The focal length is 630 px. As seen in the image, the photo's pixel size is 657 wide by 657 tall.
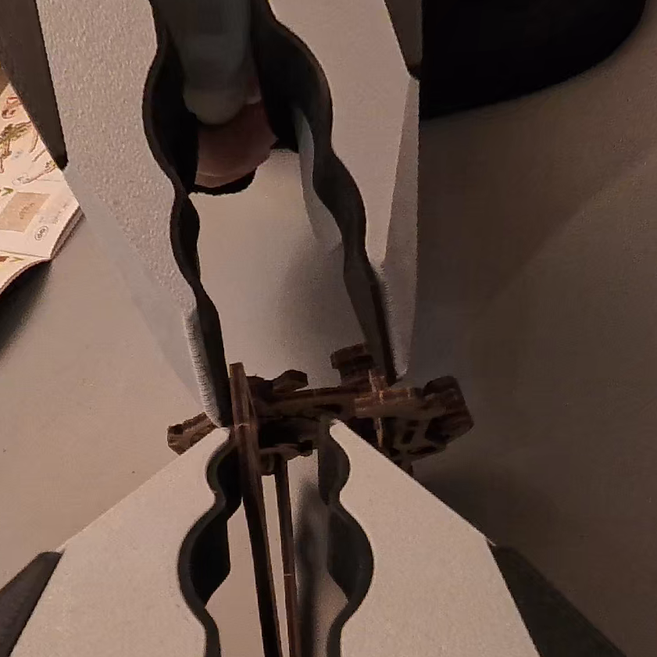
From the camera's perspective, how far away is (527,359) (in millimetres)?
207

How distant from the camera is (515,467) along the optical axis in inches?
7.26

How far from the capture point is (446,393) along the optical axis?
146 mm

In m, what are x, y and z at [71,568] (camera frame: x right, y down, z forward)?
(-0.038, 0.035, 0.084)

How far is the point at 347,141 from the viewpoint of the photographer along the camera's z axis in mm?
148

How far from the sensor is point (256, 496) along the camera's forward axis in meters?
0.129

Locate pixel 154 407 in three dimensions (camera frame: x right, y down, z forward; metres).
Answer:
(-0.069, 0.033, 0.242)

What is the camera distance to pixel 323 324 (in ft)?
0.793

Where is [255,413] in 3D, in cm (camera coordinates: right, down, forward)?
(-1.7, 2.1, 14.1)

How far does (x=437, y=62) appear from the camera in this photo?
0.286 m

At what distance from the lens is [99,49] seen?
151 mm

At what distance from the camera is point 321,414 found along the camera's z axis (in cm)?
14.4
